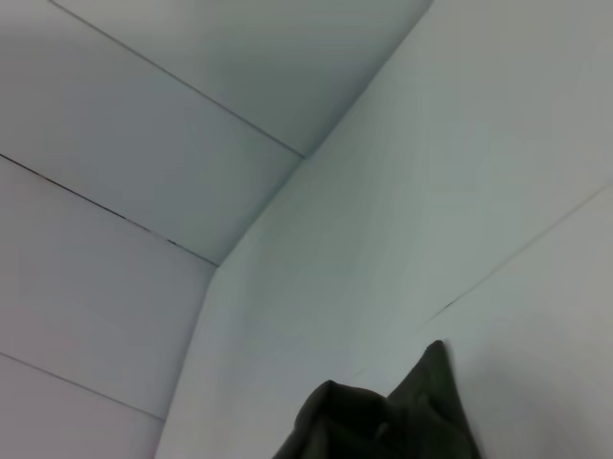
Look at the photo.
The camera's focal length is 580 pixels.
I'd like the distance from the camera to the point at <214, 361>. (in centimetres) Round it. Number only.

94

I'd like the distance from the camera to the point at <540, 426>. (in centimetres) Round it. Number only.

32

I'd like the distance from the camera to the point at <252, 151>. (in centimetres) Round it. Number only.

108

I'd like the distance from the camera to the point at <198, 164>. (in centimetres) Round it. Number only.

111

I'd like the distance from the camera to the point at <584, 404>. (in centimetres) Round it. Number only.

30

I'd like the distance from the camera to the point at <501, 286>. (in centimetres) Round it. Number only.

41

